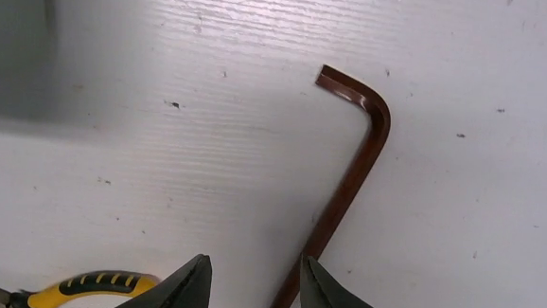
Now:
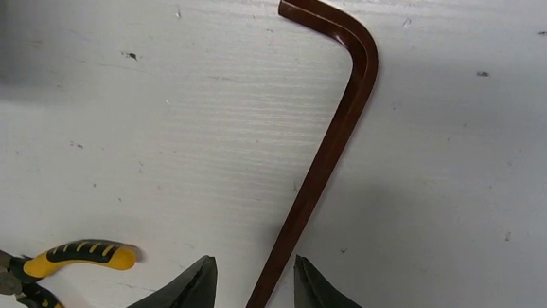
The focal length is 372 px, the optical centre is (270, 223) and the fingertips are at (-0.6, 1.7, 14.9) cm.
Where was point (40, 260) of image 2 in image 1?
[48, 293]
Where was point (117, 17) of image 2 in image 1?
[165, 72]
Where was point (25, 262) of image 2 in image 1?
[28, 297]
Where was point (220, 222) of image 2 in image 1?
[243, 250]
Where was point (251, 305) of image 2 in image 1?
out of view
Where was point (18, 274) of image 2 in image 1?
out of view
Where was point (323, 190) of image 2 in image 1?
[340, 221]
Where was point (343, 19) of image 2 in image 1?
[366, 91]
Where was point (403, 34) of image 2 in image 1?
[406, 103]
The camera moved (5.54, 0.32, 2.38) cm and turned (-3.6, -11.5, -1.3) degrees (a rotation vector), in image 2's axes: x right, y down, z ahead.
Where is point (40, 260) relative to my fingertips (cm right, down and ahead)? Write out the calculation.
Match in image 1: (48, 293)
Lens distortion: small
With the camera's turn undone = (48, 293) rotated by (3.6, 11.5, 1.3) degrees = (140, 260)
Disparity in x = 140 - 40 = 100 px
Pixels from centre = 140 - 270 = -130 px
Depth = (focal length × move right - pixels from centre × move ahead) / disparity = (372 × 5.54 - (-130) × 2.38) / 100 = (2060.88 - (-309.4)) / 100 = 2370.28 / 100 = 23.7 cm
Right of the camera ≈ -14.8 cm
Down from the camera ≈ 2.3 cm
Offset = (right, down, depth) - fingertips = (-14.8, 2.3, 23.7) - (-0.6, 1.7, 14.9) = (-14.2, 0.6, 8.8) cm
Would closing now pinch that exact spot? no
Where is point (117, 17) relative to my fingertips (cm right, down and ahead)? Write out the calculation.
Match in image 1: (165, 72)
Lens distortion: small
With the camera's turn undone = (165, 72) rotated by (3.6, 11.5, 1.3) degrees = (244, 48)
Disparity in x = 244 - 117 = 127 px
Pixels from centre = 244 - 270 = -26 px
Depth = (focal length × move right - pixels from centre × move ahead) / disparity = (372 × 5.54 - (-26) × 2.38) / 127 = (2060.88 - (-61.88)) / 127 = 2122.76 / 127 = 16.7 cm
Right of the camera ≈ -6.9 cm
Down from the camera ≈ -9.4 cm
Offset = (right, down, depth) - fingertips = (-6.9, -9.4, 16.7) - (-0.6, 1.7, 14.9) = (-6.3, -11.1, 1.8) cm
Would closing now pinch that exact spot? no
